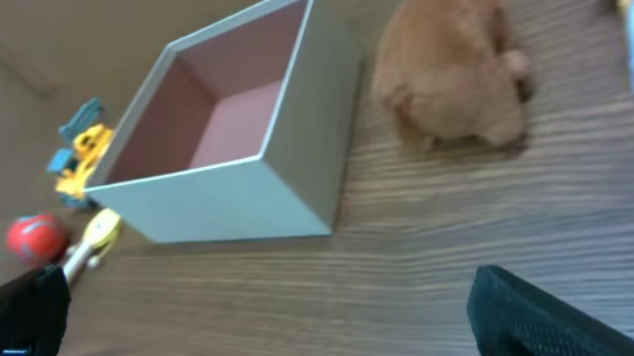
<question>Which way is the brown plush seen at (452,67) from the fingertips, left or right, and how far? (in centimetres)</question>
<answer>The lateral shift required before the jaws line up with the brown plush seen at (452,67) is 10.8 cm to the right.</answer>
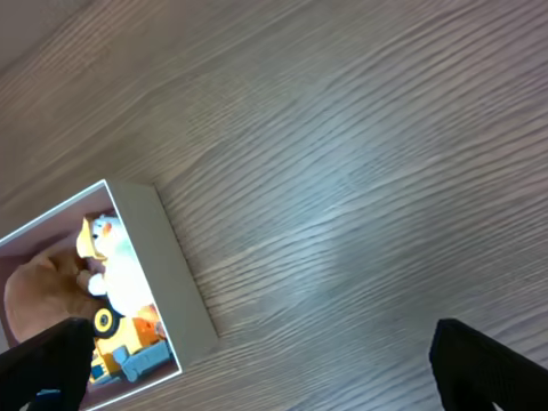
<question>Which way is the white duck plush seen at (120,284) from the fingertips, left or right, and how far? (in centimetres)</question>
<answer>The lateral shift required before the jaws line up with the white duck plush seen at (120,284) is 13.6 cm to the left.</answer>
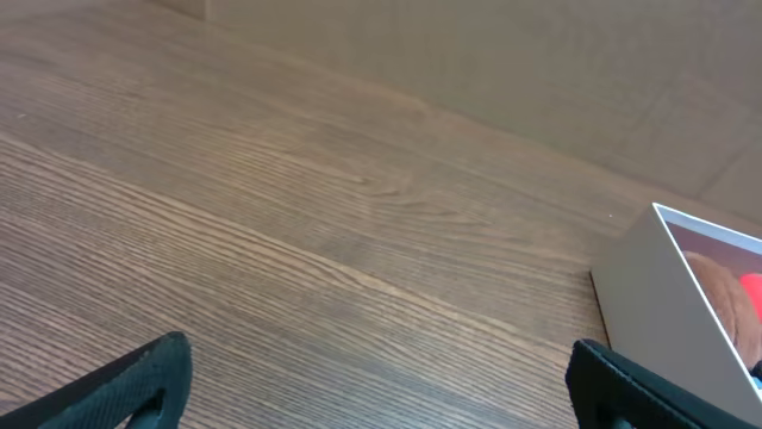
<question>Which way is the brown plush seen at (729,298) from the fingertips, left or right, and how far? (in centimetres)</question>
<answer>The lateral shift required before the jaws line up with the brown plush seen at (729,298) is 25.2 cm to the right.</answer>
